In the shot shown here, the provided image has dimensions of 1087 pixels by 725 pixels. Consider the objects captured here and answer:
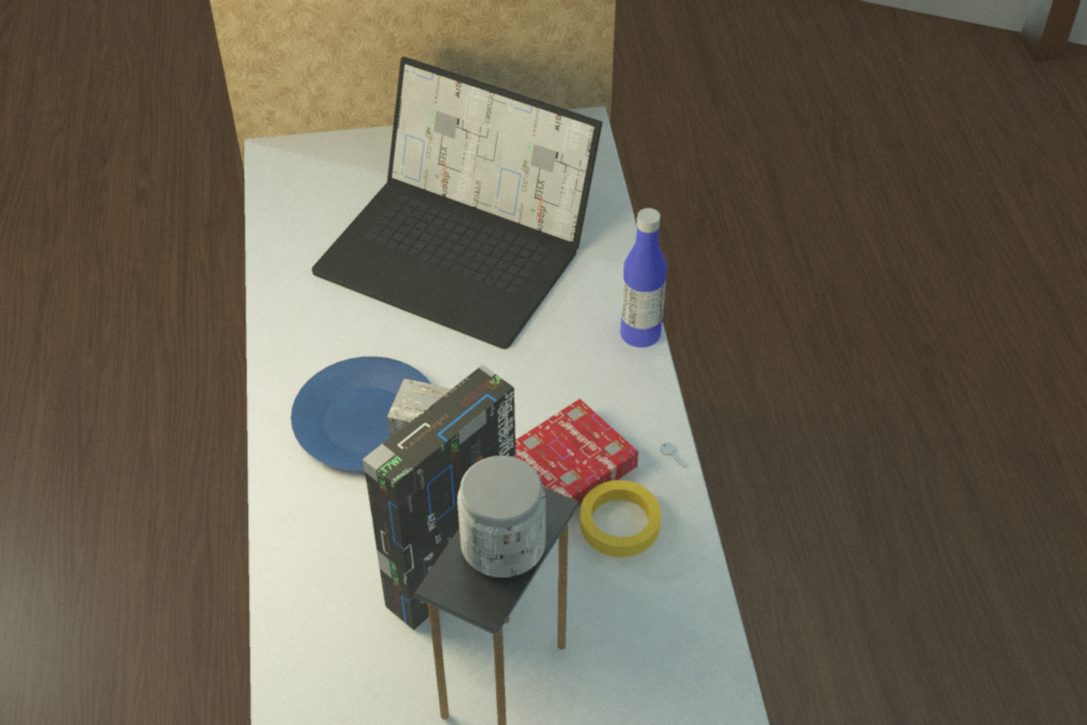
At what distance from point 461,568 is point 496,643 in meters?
0.087

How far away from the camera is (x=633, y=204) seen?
136.11 inches

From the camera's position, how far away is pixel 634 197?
136.72 inches

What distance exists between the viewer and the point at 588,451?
6.459 ft

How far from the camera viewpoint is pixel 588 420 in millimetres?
2003

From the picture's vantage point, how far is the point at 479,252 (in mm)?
2249

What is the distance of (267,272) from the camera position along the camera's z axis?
223.8 centimetres

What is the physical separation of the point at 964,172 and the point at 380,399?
1977 millimetres

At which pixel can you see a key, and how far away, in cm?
[671, 452], 200.5 cm

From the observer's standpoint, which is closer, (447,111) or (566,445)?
(566,445)

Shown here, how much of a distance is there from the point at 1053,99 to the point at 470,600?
2.727 meters

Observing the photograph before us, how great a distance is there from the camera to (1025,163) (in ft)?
11.649

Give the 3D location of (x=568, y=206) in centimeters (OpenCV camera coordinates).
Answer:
(3.8, -23.5, 222.8)

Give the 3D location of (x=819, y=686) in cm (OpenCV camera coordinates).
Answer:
(48.9, 57.5, 262.4)

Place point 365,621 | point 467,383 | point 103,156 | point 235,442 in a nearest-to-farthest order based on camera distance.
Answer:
point 467,383 → point 365,621 → point 235,442 → point 103,156

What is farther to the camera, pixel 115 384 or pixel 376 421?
pixel 115 384

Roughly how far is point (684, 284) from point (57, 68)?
174.6 cm

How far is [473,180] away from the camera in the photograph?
228.4cm

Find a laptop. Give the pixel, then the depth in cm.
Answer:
(470, 205), 230.6 cm
